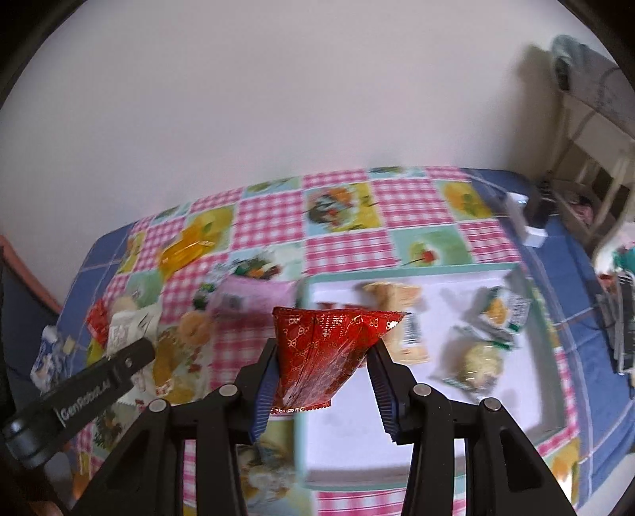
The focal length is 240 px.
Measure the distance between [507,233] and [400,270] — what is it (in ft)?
0.785

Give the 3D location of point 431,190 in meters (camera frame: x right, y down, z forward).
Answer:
(0.205, -0.166, 0.400)

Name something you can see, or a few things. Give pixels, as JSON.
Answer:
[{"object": "white charger", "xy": [534, 237]}, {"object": "tray", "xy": [547, 397]}]

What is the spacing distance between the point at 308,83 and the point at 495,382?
1.650 feet

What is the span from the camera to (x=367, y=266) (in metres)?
0.324

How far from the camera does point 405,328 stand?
0.220m

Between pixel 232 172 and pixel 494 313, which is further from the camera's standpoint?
pixel 232 172

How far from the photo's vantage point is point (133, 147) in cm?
35.5

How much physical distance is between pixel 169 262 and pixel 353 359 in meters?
0.358

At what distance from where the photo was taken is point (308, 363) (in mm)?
104

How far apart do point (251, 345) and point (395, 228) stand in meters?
0.265

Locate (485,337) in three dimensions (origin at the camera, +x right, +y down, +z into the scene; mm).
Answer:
(194, 68, 236)

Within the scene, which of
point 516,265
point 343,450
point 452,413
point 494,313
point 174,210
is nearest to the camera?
point 452,413

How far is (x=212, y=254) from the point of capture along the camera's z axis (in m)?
0.381

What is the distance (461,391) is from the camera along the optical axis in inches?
8.21

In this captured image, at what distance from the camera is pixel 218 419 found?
0.199 feet

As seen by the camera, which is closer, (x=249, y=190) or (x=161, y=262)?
(x=161, y=262)

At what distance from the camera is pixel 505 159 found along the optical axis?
415 mm
